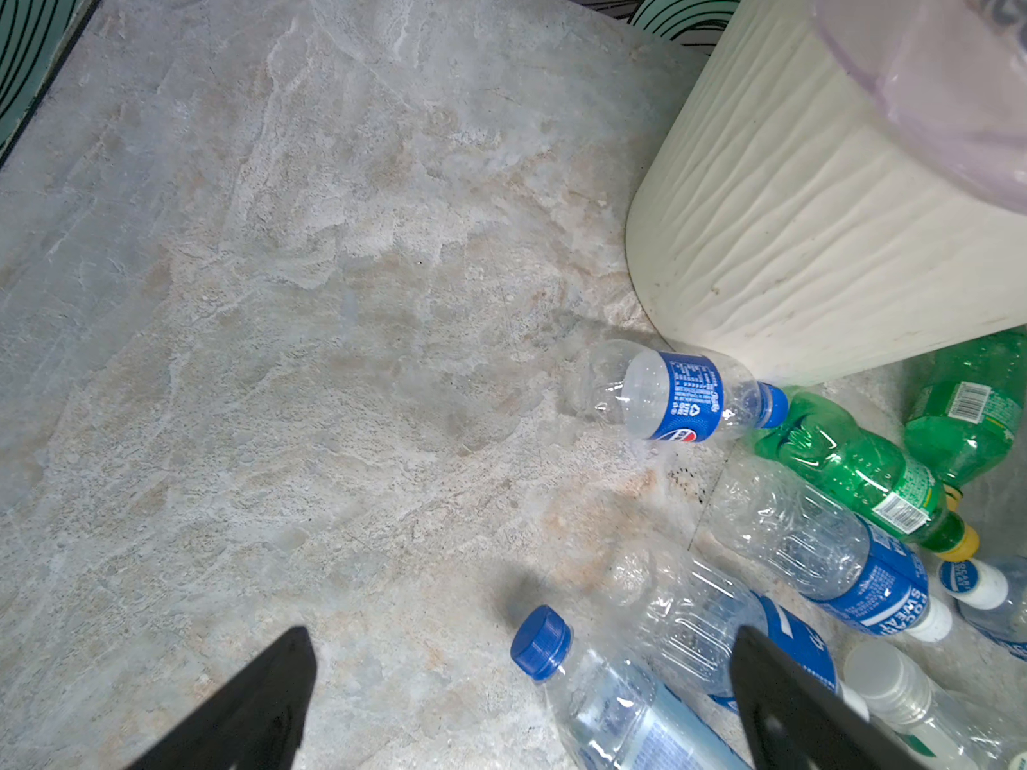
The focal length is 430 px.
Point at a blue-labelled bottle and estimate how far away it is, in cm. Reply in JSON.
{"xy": [628, 726], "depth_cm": 21.7}
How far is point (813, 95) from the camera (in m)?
0.180
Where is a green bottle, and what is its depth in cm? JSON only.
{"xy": [837, 455], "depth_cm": 29.0}
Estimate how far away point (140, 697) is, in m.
0.215
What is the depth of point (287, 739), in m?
0.082
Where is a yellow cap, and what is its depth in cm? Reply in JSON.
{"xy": [970, 541], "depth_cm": 30.7}
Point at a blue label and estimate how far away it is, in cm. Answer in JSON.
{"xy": [696, 386], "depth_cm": 27.2}
